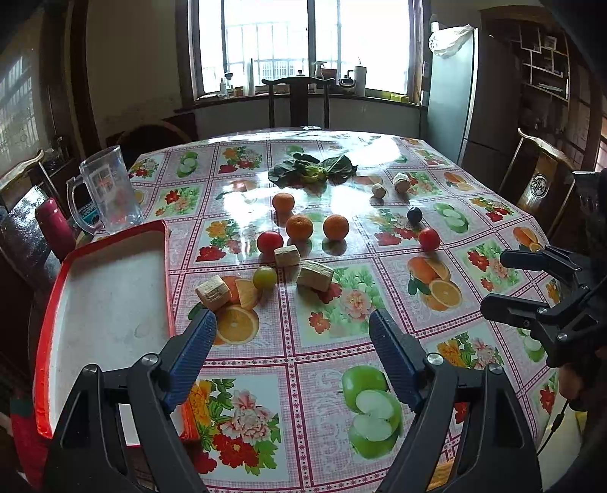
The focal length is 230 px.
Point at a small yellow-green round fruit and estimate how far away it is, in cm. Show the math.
Pixel: (264, 277)
Edge pixels: (262, 266), (266, 291)
Apparent size = √((266 - 262)² + (291 - 266)²) = 25 px
Real size ≈ 2.7 cm
Depth = focal length × real size / apparent size = 230 × 2.7 / 25 = 24.8 cm
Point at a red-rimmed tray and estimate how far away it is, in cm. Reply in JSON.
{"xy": [110, 303], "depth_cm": 22.9}
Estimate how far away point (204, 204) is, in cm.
39.7
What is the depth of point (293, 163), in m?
0.447
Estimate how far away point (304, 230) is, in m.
0.301
